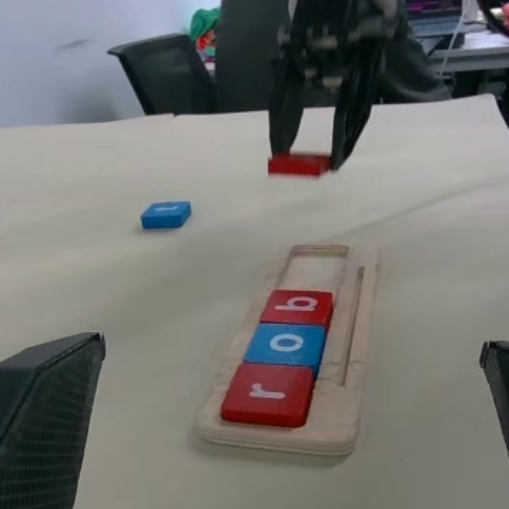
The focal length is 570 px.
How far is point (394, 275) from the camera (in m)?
0.328
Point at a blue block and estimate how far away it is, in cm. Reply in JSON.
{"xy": [277, 345], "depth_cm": 26.1}
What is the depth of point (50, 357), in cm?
8.3
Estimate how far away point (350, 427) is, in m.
0.218
